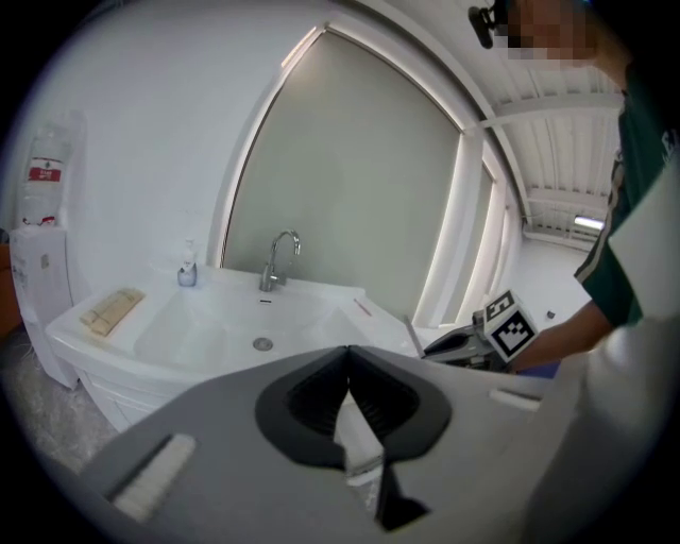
Taking 13 inches as the threshold, is the spot at 296,294 beyond it from the camera? Yes
Estimate the camera's range to the spot at 220,371. I need it in inches. Looks like 12.9 inches.
Would you say the spot at 401,262 sits under 80 inches away from the camera? Yes
Tell which is farther away: the spot at 411,185 or the spot at 432,343. The spot at 411,185, I'd say.
I wonder if the spot at 455,261 is further away from the camera than the spot at 235,202. Yes
